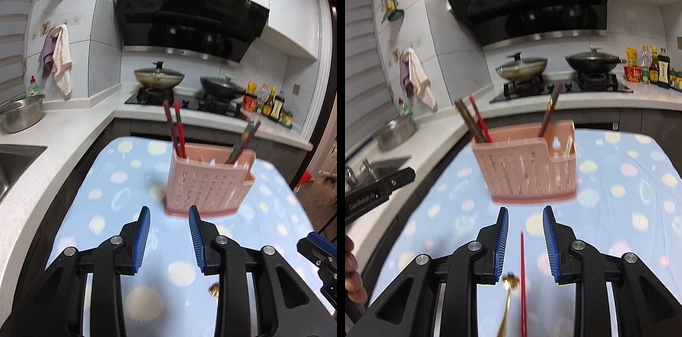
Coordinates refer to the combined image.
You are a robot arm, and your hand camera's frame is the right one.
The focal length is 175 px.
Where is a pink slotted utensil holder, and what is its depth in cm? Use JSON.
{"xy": [527, 166], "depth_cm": 30.1}
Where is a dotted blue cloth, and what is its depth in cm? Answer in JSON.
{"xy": [636, 206], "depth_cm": 29.1}
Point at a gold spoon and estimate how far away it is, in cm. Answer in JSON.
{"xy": [507, 304], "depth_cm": 20.1}
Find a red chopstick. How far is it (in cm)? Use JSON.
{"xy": [523, 285], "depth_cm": 22.5}
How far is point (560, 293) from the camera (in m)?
0.20
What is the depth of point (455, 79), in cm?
81.6
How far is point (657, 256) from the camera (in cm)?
20.0
